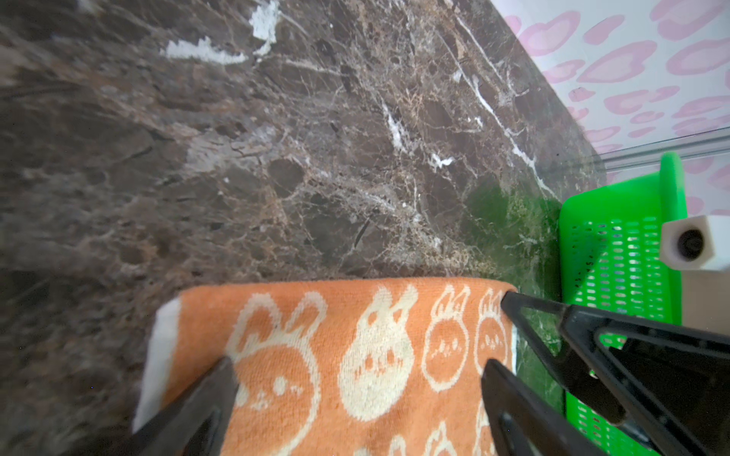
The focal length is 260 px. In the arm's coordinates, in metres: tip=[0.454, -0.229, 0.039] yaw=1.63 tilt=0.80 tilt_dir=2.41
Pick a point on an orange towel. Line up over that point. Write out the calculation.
Orange towel: pixel (358, 358)
Where the gripper would land: (316, 350)
Error right in the picture ≈ 0.023 m
Error up in the picture ≈ -0.009 m
Picture right, in the arm's axes = (cos(yaw), sin(yaw)) = (cos(1.63), sin(1.63)) = (-0.059, 0.998)
Picture up, in the arm's axes = (-sin(yaw), cos(yaw)) = (-0.998, -0.059)
Move = error right · picture right + error up · picture up = 0.023 · (-0.059, 0.998) + (-0.009) · (-0.998, -0.059) = (0.008, 0.023) m
Goal = tip + move = (0.454, -0.229) + (0.008, 0.023) = (0.462, -0.206) m
Length of the move = √(0.008² + 0.023²) = 0.024 m
Lined up to begin with (within 0.02 m)? 0.024 ≥ 0.02, so no
